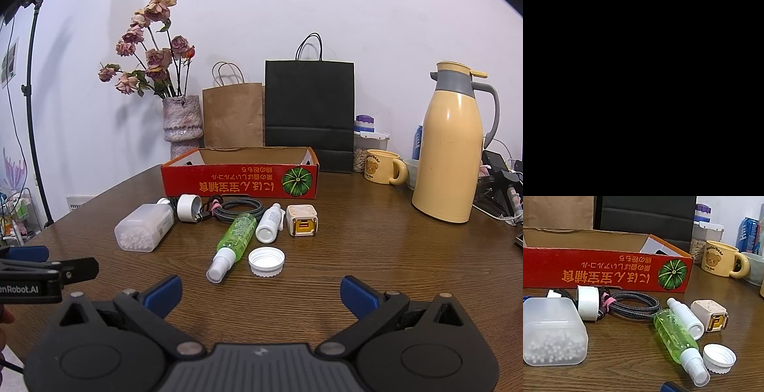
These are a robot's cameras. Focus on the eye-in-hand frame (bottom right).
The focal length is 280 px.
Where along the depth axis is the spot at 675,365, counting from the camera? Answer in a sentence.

The spot at 675,365 appears at a camera distance of 12.3 in.

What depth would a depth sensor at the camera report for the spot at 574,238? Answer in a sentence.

From the lens, the spot at 574,238 is about 26.1 in away.

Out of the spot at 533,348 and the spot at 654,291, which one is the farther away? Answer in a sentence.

Checking the spot at 533,348 against the spot at 654,291, the farther from the camera turns out to be the spot at 654,291.

